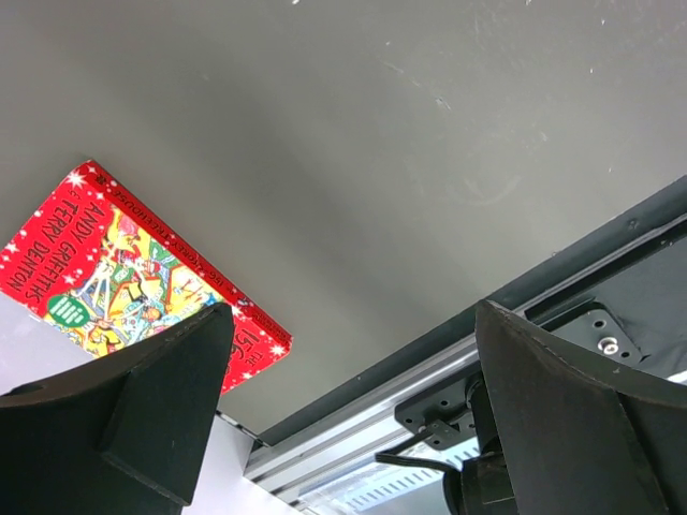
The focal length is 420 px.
Farther one, the spot at pixel (20, 268) or the spot at pixel (371, 132)? the spot at pixel (20, 268)
between the spot at pixel (403, 407) and the spot at pixel (546, 347) which is further from camera the spot at pixel (403, 407)
Give me the depth of the spot at pixel (514, 365). A rough figure will do. 11cm
